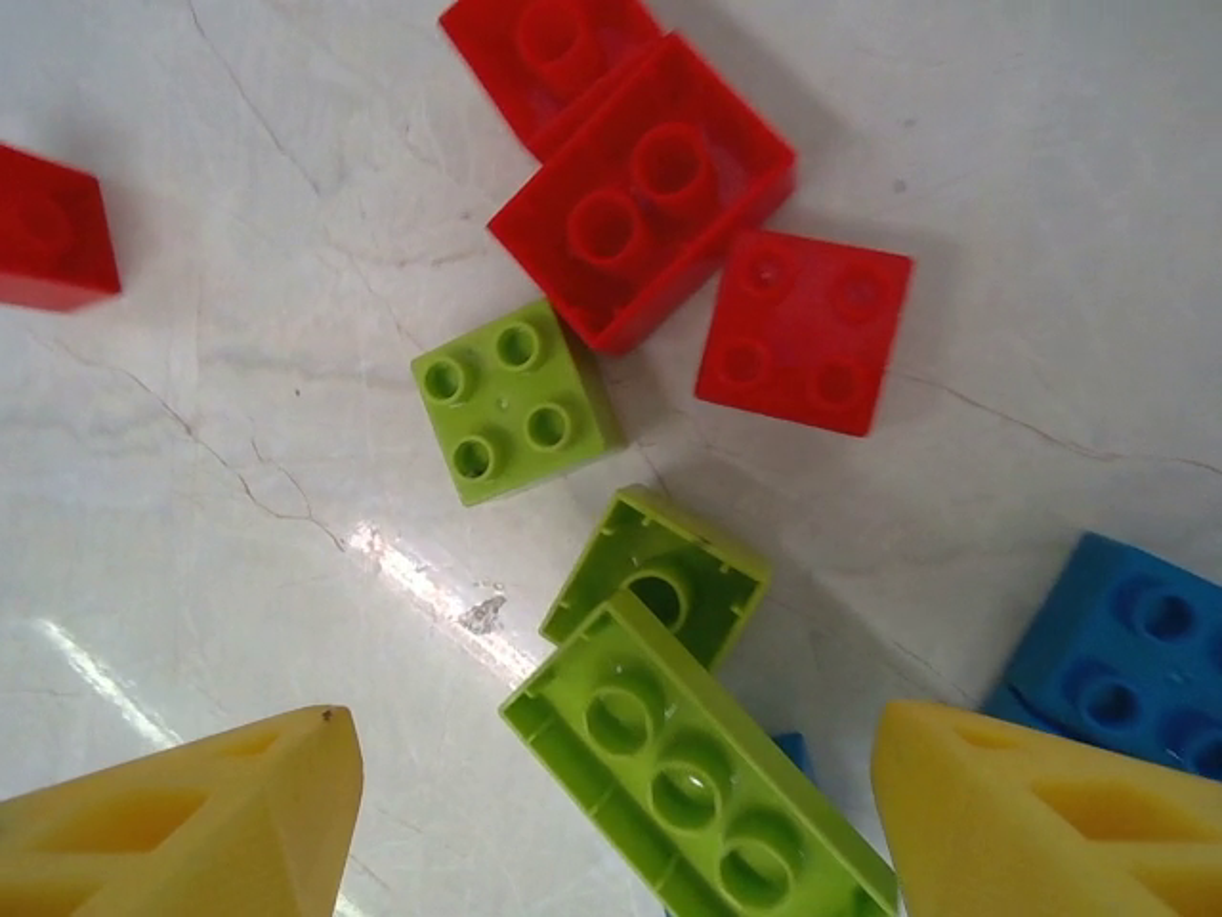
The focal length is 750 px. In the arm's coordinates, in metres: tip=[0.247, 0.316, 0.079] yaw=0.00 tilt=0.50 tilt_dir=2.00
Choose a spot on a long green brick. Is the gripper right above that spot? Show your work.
Long green brick: pixel (697, 784)
Spot straight below the gripper: (654, 675)
Offset right in the picture ~ 0.006 m
Offset up in the picture ~ -0.020 m
Picture right, in the arm's axes = (cos(yaw), sin(yaw)) = (cos(0.00), sin(0.00)) = (1.000, 0.000)
Picture up, in the arm's axes = (-sin(yaw), cos(yaw)) = (0.000, 1.000)
Move = offset right * picture right + offset up * picture up = 0.006 * (1.000, 0.000) + (-0.020) * (0.000, 1.000) = (0.006, -0.020) m
New position = tip + move = (0.247, 0.316) + (0.006, -0.020) = (0.253, 0.296) m
Distance to move = sqrt(0.006**2 + (-0.020)**2) = 0.021 m
Lined up (within 0.02 m)? 0.021 >= 0.02, so no
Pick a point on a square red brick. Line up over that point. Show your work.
Square red brick: pixel (802, 331)
Spot straight below the gripper: (654, 675)
Offset right in the picture ~ 0.024 m
Offset up in the picture ~ 0.057 m
Picture right, in the arm's axes = (cos(yaw), sin(yaw)) = (cos(0.00), sin(0.00)) = (1.000, 0.000)
Picture up, in the arm's axes = (-sin(yaw), cos(yaw)) = (0.000, 1.000)
Move = offset right * picture right + offset up * picture up = 0.024 * (1.000, 0.000) + 0.057 * (0.000, 1.000) = (0.024, 0.057) m
New position = tip + move = (0.247, 0.316) + (0.024, 0.057) = (0.271, 0.373) m
Distance to move = sqrt(0.024**2 + 0.057**2) = 0.062 m
Lined up before the move (within 0.02 m)? 0.062 >= 0.02, so no
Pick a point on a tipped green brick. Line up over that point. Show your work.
Tipped green brick: pixel (659, 583)
Spot straight below the gripper: (654, 675)
Offset right in the picture ~ -0.002 m
Offset up in the picture ~ 0.012 m
Picture right, in the arm's axes = (cos(yaw), sin(yaw)) = (cos(0.00), sin(0.00)) = (1.000, 0.000)
Picture up, in the arm's axes = (-sin(yaw), cos(yaw)) = (0.000, 1.000)
Move = offset right * picture right + offset up * picture up = -0.002 * (1.000, 0.000) + 0.012 * (0.000, 1.000) = (-0.002, 0.012) m
New position = tip + move = (0.247, 0.316) + (-0.002, 0.012) = (0.245, 0.328) m
Distance to move = sqrt((-0.002)**2 + 0.012**2) = 0.012 m
Lined up before the move (within 0.02 m)? 0.012 < 0.02, so yes
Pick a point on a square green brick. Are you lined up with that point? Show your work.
Square green brick: pixel (516, 402)
Spot straight below the gripper: (654, 675)
Offset right in the picture ~ -0.029 m
Offset up in the picture ~ 0.046 m
Picture right, in the arm's axes = (cos(yaw), sin(yaw)) = (cos(0.00), sin(0.00)) = (1.000, 0.000)
Picture up, in the arm's axes = (-sin(yaw), cos(yaw)) = (0.000, 1.000)
Move = offset right * picture right + offset up * picture up = -0.029 * (1.000, 0.000) + 0.046 * (0.000, 1.000) = (-0.029, 0.046) m
New position = tip + move = (0.247, 0.316) + (-0.029, 0.046) = (0.218, 0.362) m
Distance to move = sqrt((-0.029)**2 + 0.046**2) = 0.054 m
Lined up (within 0.02 m)? 0.054 >= 0.02, so no
